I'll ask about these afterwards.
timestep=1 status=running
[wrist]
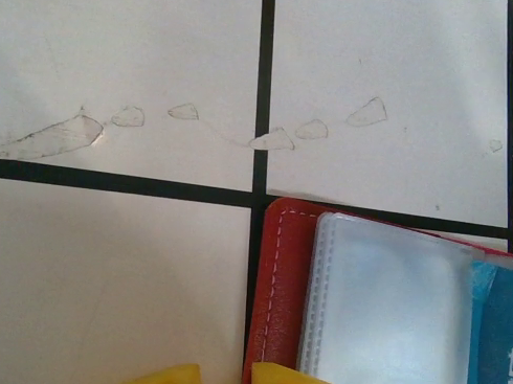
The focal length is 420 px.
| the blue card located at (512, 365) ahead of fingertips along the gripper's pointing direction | 0.9 inches. |
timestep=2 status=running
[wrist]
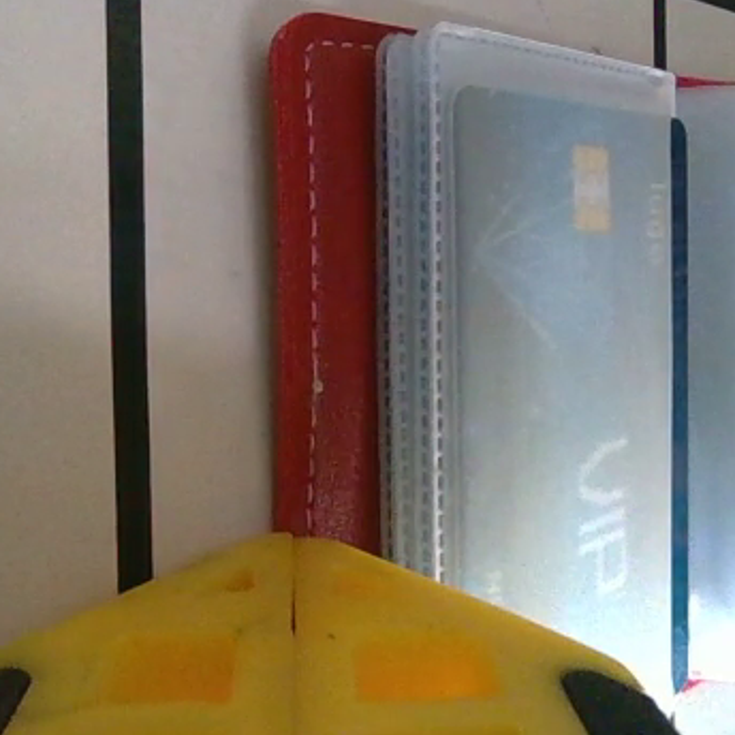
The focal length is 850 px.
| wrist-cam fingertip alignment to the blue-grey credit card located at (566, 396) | Right 1.4 inches and up 0.4 inches. |
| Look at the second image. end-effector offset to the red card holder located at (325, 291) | Right 0.2 inches, up 1.2 inches and forward 0.5 inches. |
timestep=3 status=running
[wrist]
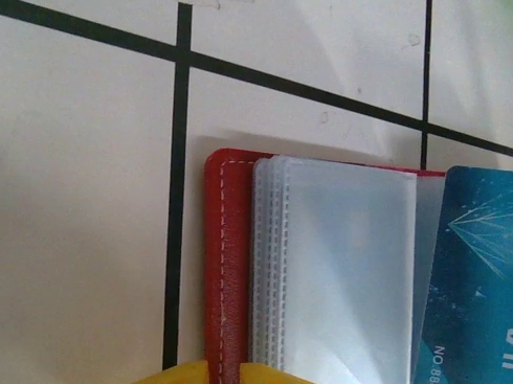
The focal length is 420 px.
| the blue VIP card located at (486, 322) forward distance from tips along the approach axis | 1.1 inches. |
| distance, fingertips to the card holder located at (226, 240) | 1.3 inches. |
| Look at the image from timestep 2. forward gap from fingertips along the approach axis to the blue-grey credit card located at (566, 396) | 0.8 inches. |
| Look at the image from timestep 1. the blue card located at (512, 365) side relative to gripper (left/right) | Right. |
